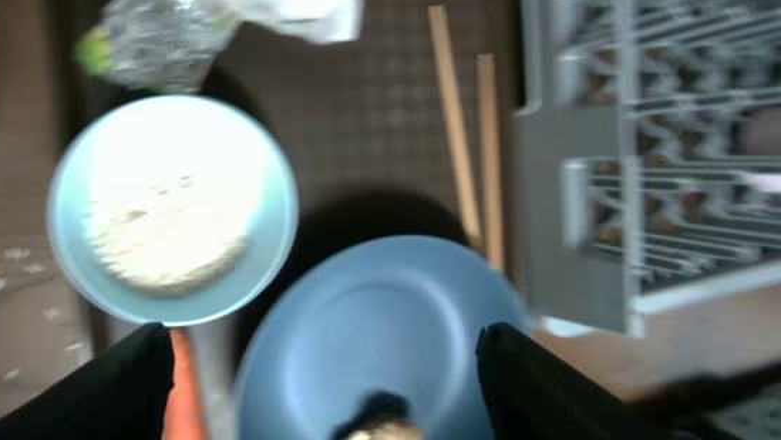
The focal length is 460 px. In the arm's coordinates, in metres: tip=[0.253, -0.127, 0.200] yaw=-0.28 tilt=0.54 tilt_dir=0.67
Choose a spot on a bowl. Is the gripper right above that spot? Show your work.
Bowl: pixel (172, 131)
Spot straight below the gripper: (221, 232)
Offset right in the image ≈ -0.028 m
Offset up in the image ≈ 0.058 m
Image right, in the arm's axes = (cos(yaw), sin(yaw)) = (cos(-0.28), sin(-0.28)) = (0.961, -0.276)
Image up, in the arm's axes = (-sin(yaw), cos(yaw)) = (0.276, 0.961)
Move = offset right * image right + offset up * image up = -0.028 * (0.961, -0.276) + 0.058 * (0.276, 0.961) = (-0.011, 0.063) m
Goal = tip + move = (0.253, -0.127) + (-0.011, 0.063) = (0.242, -0.064) m
Distance to move = sqrt((-0.011)^2 + 0.063^2) = 0.064 m
Lined up (within 0.02 m)? 0.064 >= 0.02, so no
